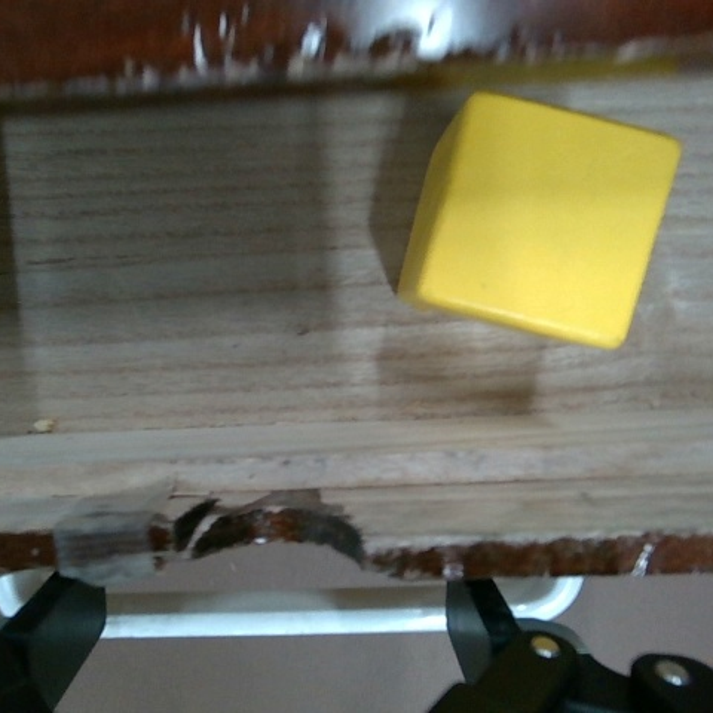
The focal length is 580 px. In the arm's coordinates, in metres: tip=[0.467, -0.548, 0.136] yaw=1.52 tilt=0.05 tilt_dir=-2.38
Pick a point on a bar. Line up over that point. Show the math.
Bar: pixel (281, 612)
Spot straight below the gripper: (285, 546)
Gap right in the image ≈ -0.001 m
Gap up in the image ≈ -0.018 m
Image right, in the arm's axes = (cos(yaw), sin(yaw)) = (cos(1.52), sin(1.52)) = (0.051, 0.999)
Image up, in the arm's axes = (-sin(yaw), cos(yaw)) = (-0.999, 0.051)
Move = gap right × image right + gap up × image up = -0.001 × (0.051, 0.999) + (-0.018) × (-0.999, 0.051) = (0.018, -0.002) m
Goal = tip + move = (0.467, -0.548) + (0.018, -0.002) = (0.485, -0.550) m
Length of the move = √(0.018² + (-0.002)²) = 0.018 m
Lined up to begin with (within 0.02 m)? 0.018 < 0.02, so yes
